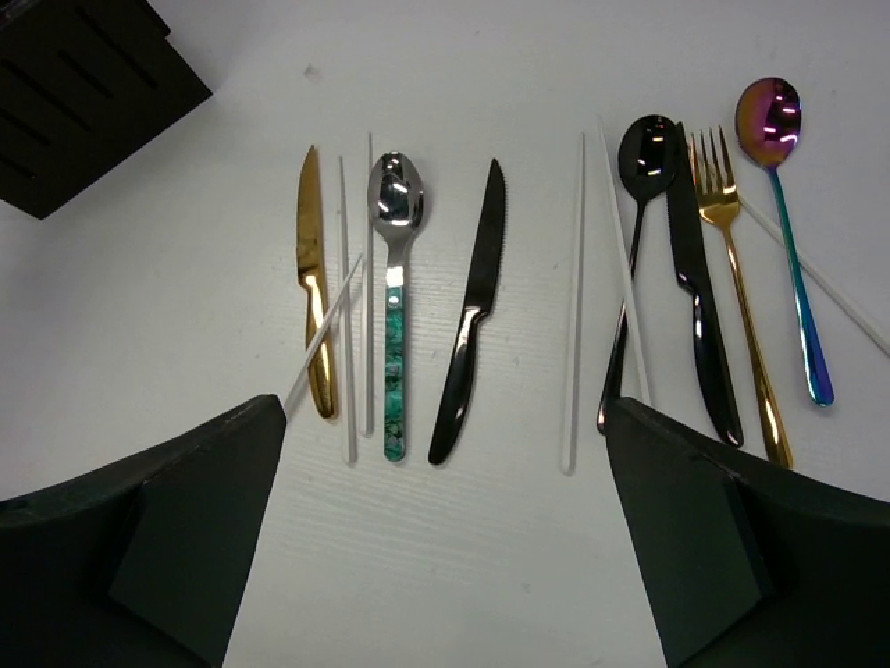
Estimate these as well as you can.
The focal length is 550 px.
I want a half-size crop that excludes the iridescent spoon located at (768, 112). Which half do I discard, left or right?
right

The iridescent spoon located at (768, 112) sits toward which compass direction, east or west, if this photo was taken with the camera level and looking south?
west

